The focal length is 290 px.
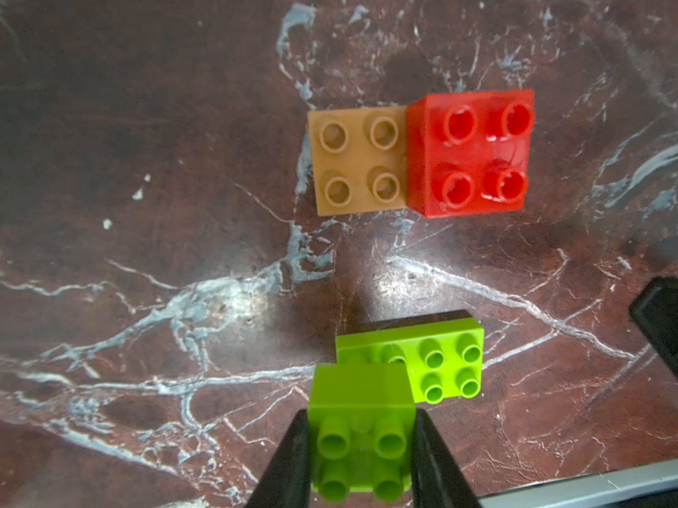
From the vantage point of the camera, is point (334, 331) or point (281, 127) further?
point (334, 331)

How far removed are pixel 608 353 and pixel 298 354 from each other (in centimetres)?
15.8

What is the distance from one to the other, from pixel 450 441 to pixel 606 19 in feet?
0.604

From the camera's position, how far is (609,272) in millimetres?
129

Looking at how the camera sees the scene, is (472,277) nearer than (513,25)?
No

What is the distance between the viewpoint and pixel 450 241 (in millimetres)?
120

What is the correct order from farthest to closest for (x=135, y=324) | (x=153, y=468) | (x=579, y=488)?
(x=579, y=488) → (x=153, y=468) → (x=135, y=324)

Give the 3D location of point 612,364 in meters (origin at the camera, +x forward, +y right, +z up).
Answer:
(0.145, 0.145, -0.055)

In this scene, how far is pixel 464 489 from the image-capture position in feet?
0.196

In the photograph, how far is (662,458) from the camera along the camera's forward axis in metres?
0.169

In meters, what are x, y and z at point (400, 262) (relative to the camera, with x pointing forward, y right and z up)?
(0.121, 0.026, -0.003)

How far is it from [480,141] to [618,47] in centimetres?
8.1

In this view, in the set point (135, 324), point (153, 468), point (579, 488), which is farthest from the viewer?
point (579, 488)

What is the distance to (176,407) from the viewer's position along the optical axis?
13.3 cm

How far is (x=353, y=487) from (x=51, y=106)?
0.144 m

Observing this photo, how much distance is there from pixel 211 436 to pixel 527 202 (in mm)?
170

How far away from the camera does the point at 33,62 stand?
0.312ft

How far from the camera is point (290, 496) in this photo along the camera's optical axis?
6.5 cm

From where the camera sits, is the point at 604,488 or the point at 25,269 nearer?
the point at 25,269

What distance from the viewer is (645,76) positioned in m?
0.106

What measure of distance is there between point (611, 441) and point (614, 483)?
0.113 ft

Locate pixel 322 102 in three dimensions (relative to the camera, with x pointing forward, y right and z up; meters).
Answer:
(0.102, -0.005, 0.049)

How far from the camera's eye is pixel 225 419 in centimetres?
13.6
